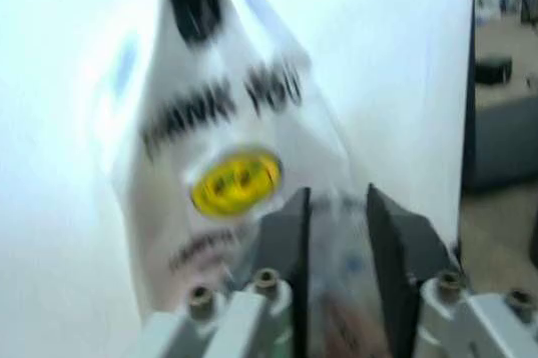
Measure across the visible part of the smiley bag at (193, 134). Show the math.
True span ≈ 26.3 cm
Edges: (119, 149), (326, 109)
Apparent span = √((326 − 119)² + (149 − 109)²) = 211 px
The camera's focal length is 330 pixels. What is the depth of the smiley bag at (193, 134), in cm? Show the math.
Depth = focal length × true span / apparent span = 330 × 26.3 / 211 = 41.1 cm
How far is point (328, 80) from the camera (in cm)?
49.0
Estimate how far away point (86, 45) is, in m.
0.34
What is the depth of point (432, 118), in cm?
63.5
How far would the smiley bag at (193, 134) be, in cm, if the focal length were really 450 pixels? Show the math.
Depth = focal length × true span / apparent span = 450 × 26.3 / 211 = 56.1 cm
